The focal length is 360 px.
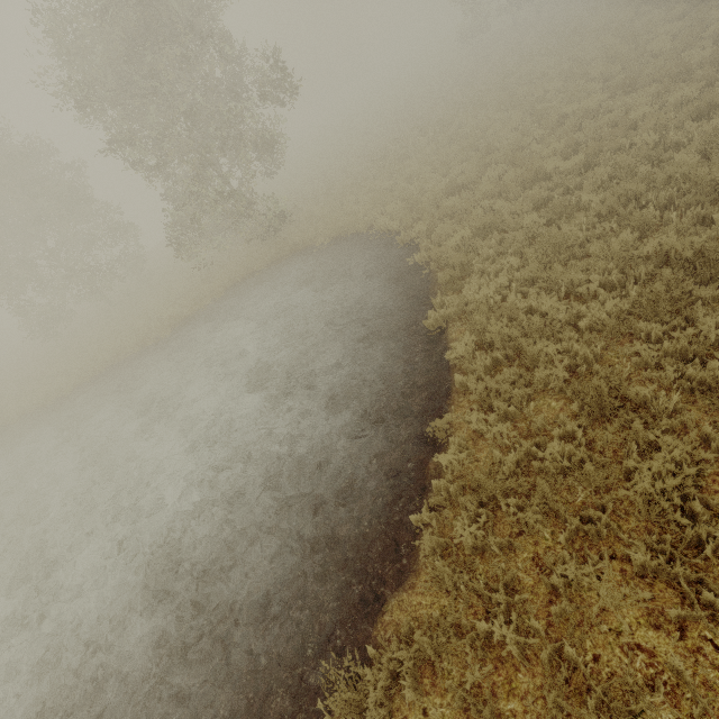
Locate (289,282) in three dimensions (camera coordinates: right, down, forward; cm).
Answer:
(-280, -307, 1434)

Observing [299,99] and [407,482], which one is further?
[299,99]

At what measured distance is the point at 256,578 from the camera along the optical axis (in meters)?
5.77

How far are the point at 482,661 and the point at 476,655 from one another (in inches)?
2.7

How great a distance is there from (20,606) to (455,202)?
1469 centimetres

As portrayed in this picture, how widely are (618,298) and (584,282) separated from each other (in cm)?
75

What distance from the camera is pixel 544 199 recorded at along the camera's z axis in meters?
9.61

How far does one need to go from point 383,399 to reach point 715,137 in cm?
864

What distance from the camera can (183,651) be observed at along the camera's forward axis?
5.47 m

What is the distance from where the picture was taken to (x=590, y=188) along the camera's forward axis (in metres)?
8.30

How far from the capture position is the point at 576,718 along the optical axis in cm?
324

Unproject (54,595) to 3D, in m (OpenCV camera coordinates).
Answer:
(-6.58, 5.10, 7.76)

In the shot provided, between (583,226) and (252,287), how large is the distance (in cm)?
1271

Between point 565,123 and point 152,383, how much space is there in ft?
55.1

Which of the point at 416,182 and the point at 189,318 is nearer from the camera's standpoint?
the point at 416,182

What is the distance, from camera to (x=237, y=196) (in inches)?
570

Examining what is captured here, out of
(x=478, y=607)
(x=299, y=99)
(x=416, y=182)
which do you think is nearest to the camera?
(x=478, y=607)

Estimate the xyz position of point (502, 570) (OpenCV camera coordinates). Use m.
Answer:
(1.70, 2.51, 4.28)

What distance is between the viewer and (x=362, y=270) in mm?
12039

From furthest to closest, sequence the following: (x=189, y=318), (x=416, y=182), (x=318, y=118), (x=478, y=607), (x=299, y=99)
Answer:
1. (x=299, y=99)
2. (x=318, y=118)
3. (x=189, y=318)
4. (x=416, y=182)
5. (x=478, y=607)

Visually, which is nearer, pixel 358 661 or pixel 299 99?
pixel 358 661

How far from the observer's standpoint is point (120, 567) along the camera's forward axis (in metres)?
7.43
